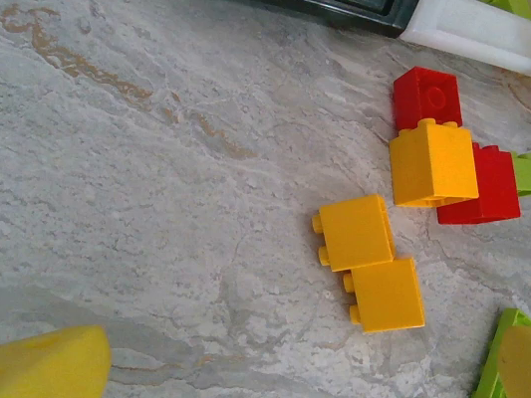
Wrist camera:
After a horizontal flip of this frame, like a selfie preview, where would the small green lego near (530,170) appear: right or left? left
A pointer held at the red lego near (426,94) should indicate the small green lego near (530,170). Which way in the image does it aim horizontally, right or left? right
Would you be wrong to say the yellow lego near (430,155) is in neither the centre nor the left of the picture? no
